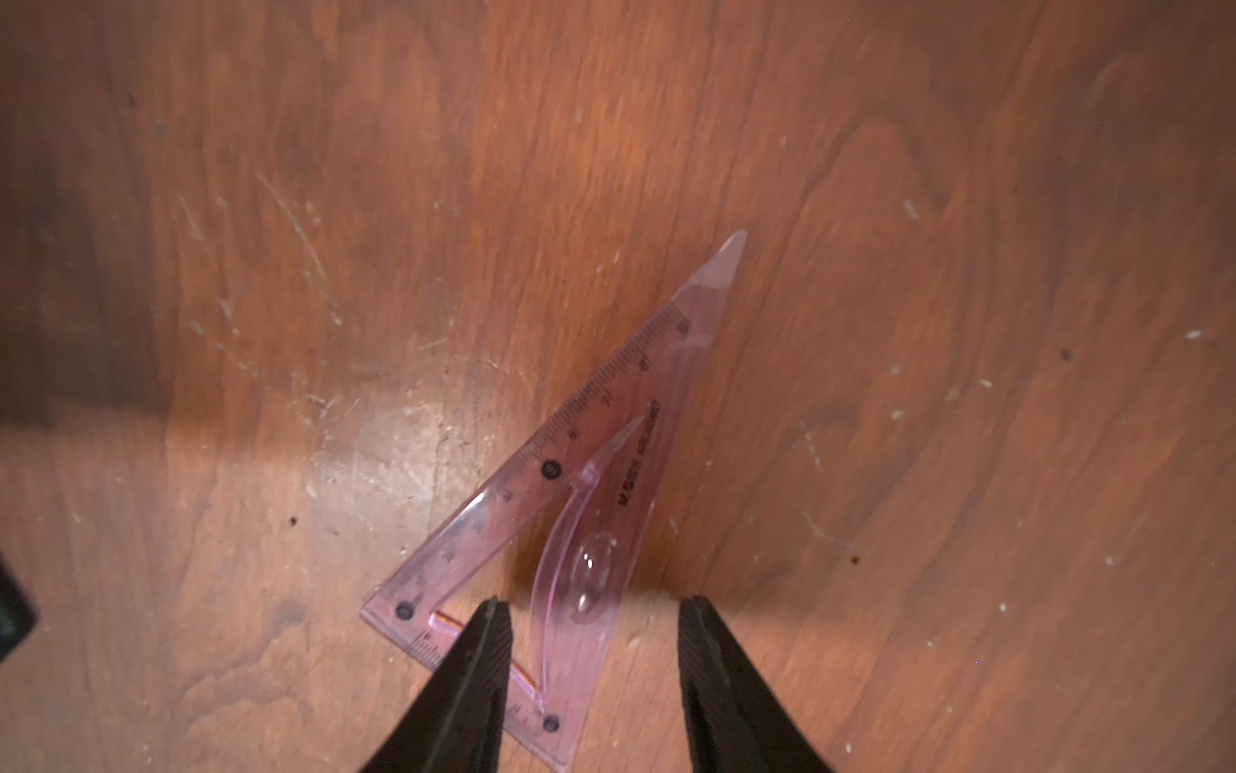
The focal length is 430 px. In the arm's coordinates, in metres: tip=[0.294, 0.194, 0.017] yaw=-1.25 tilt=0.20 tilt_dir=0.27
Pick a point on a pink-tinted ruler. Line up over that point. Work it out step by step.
Pink-tinted ruler: pixel (594, 457)
Going straight down, the gripper lands at: (604, 601)
Offset right in the image ≈ -0.003 m
Offset up in the image ≈ 0.036 m
Image right, in the arm's axes = (cos(yaw), sin(yaw)) = (cos(-1.25), sin(-1.25)) = (0.315, -0.949)
Image up, in the arm's axes = (-sin(yaw), cos(yaw)) = (0.949, 0.315)
Move = offset right · image right + offset up · image up = -0.003 · (0.315, -0.949) + 0.036 · (0.949, 0.315) = (0.033, 0.014) m
New position = tip + move = (0.294, 0.194) + (0.033, 0.014) = (0.327, 0.208) m
Distance to move = √(0.033² + 0.014²) = 0.036 m
Lined up to begin with (within 0.02 m)? 0.036 ≥ 0.02, so no
